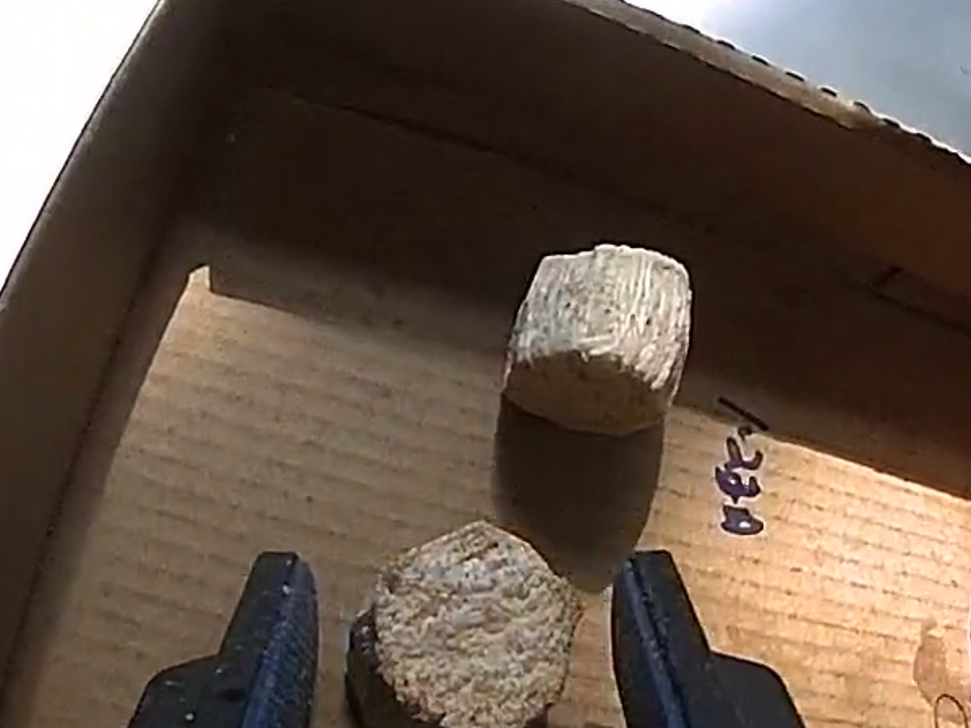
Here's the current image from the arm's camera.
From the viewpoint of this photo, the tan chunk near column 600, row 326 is 13 cm away.
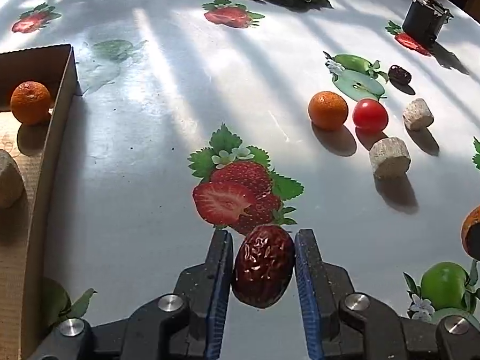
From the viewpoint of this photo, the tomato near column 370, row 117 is 26 cm away.
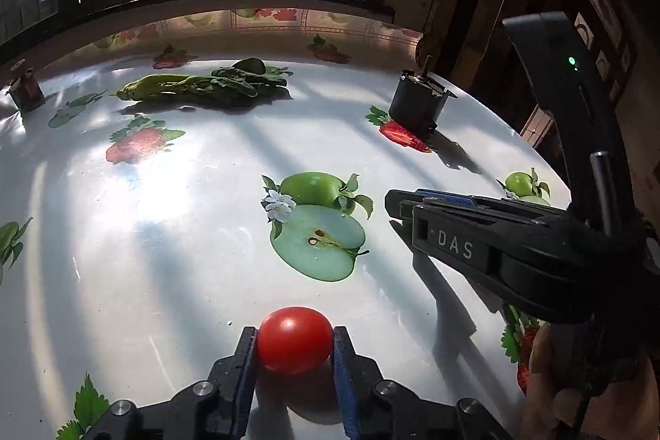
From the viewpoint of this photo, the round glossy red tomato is 11 cm away.
